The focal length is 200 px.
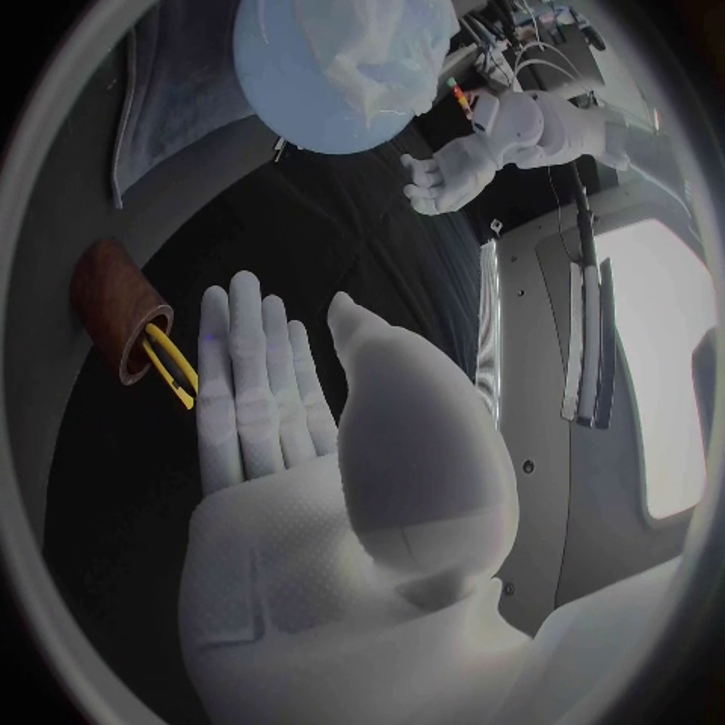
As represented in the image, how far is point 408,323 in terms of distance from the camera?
1.10 m
